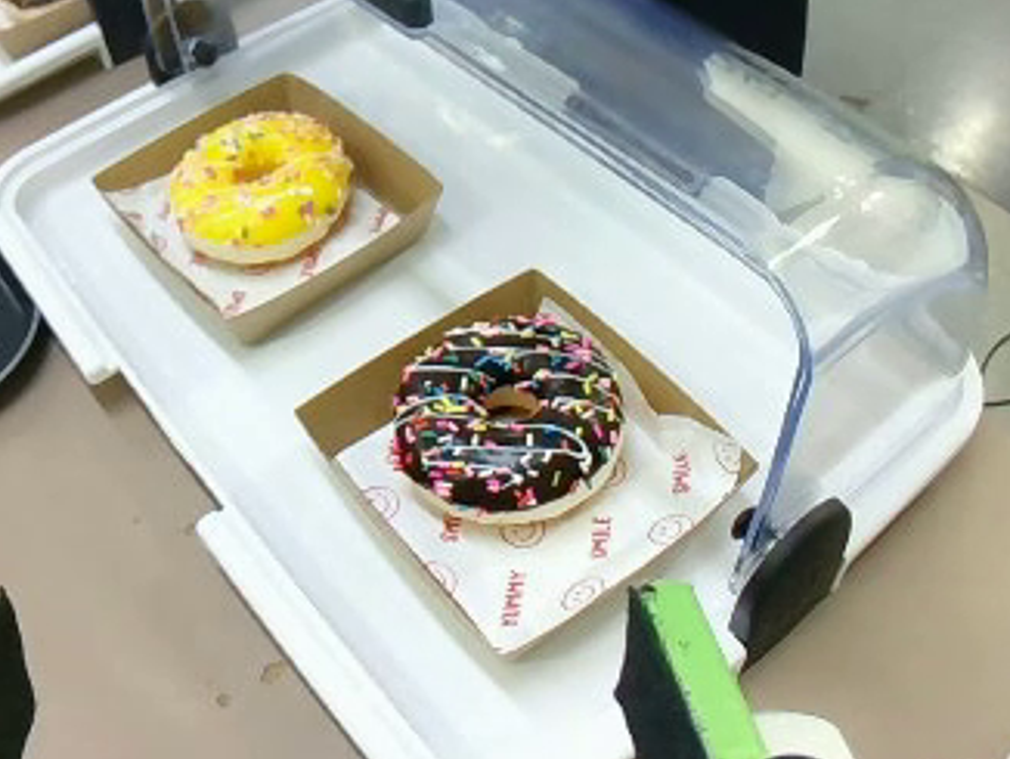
Question: Suppose a fan blew on the yellow donut from the side that faces the centre of the picture. Which way would it get pushed, left or right?
a. left
b. right
Answer: a

Question: To push the yellow donut off the nearer of the photo's left and right edges, which side of it do I poke, left or right?
a. right
b. left
Answer: a

